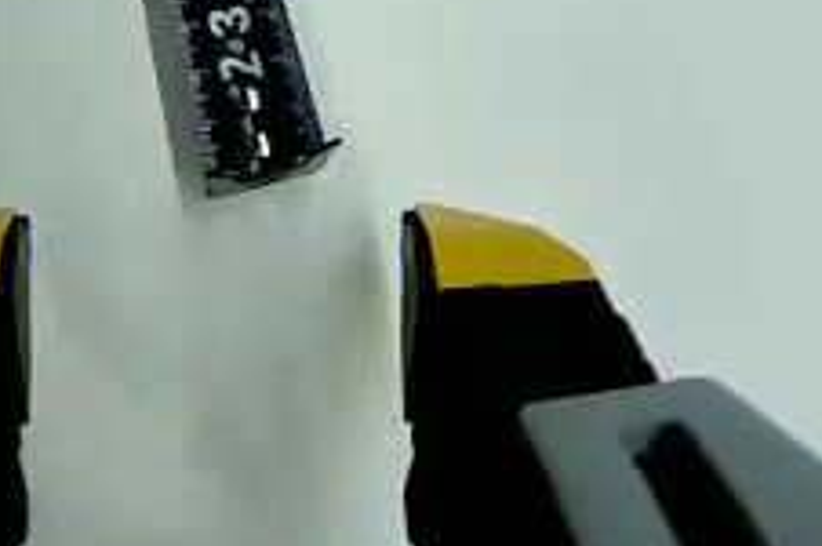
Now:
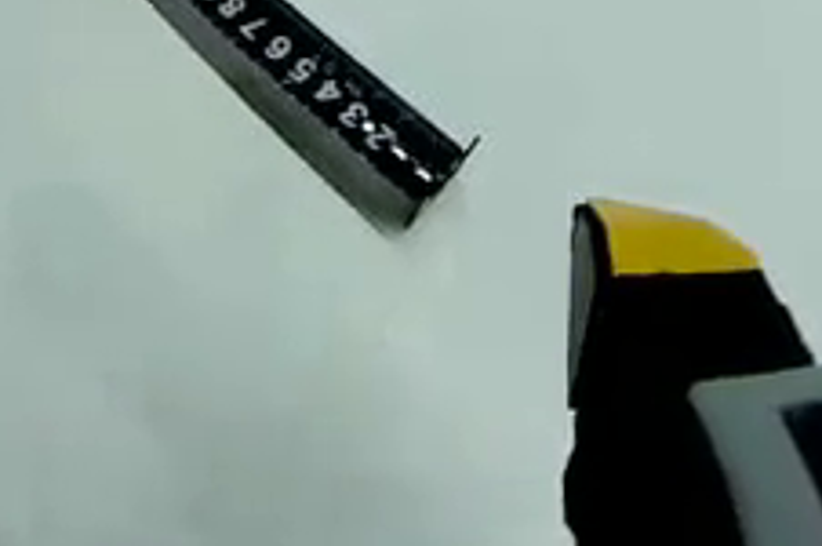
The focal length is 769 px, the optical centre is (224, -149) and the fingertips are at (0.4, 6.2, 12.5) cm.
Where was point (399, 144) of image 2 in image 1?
[258, 88]
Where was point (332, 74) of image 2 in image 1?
out of view
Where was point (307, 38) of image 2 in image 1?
out of view
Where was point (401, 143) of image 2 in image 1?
[261, 89]
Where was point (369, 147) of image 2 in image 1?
[217, 72]
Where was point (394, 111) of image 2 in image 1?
[276, 44]
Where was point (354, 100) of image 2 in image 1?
[241, 3]
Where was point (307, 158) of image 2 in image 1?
[152, 45]
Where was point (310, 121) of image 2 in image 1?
[170, 6]
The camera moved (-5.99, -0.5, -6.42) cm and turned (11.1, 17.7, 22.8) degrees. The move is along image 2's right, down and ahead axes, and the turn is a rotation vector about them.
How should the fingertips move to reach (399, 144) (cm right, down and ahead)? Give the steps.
Match in image 1: (258, 88)
Lens distortion: significant, but it mostly cancels in the depth
With the camera's turn undone = (258, 88) rotated by (-11.1, -17.7, -22.8) degrees = (146, 279)
Parallax in x = 146 - 399 = -253 px
Pixels from centre = 146 - 224 = -78 px
Depth = (focal length * move right - pixels from centre * move ahead) / parallax = (769 * (-5.99) - (-78) * (-6.42)) / (-253) = (-4606.31 - 500.76) / (-253) = -5107.07 / (-253) = 20.2 cm
Right of the camera: about 4.9 cm
Down from the camera: about 8.3 cm
Offset = (right, down, depth) - fingertips = (4.9, 8.3, 20.2) - (0.4, 6.2, 12.5) = (4.5, 2.1, 7.7) cm
Between the fingers? no
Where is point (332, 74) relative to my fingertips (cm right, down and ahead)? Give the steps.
Match in image 1: out of view, so can't triangulate
Estimated depth: about 21.0 cm
Right of the camera: about 3.1 cm
Down from the camera: about 6.3 cm
Offset = (right, down, depth) - fingertips = (3.1, 6.3, 21.0) - (0.4, 6.2, 12.5) = (2.7, 0.1, 8.5) cm
Between the fingers? no
